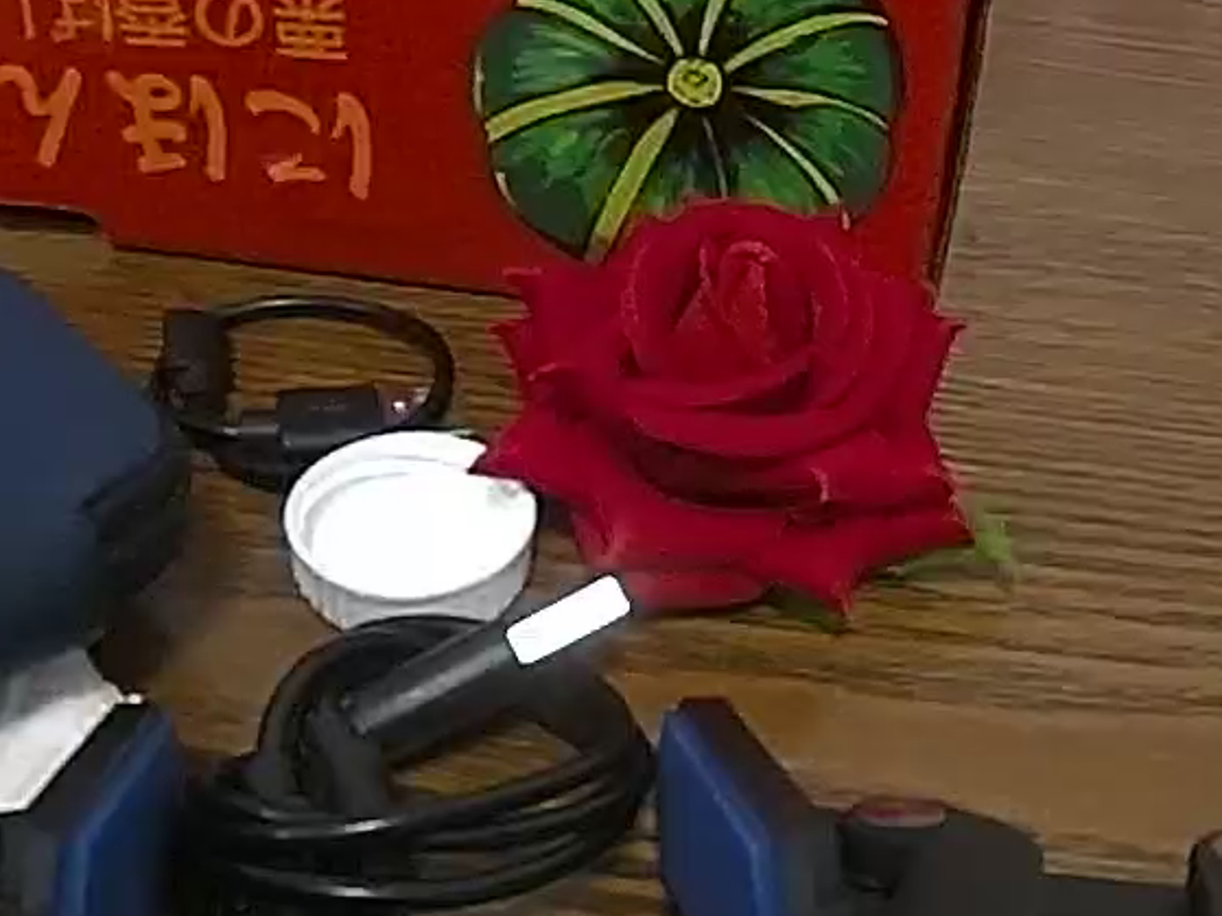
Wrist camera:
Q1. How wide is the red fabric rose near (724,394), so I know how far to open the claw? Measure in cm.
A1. 5.0 centimeters

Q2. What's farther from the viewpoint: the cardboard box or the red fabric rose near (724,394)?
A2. The cardboard box

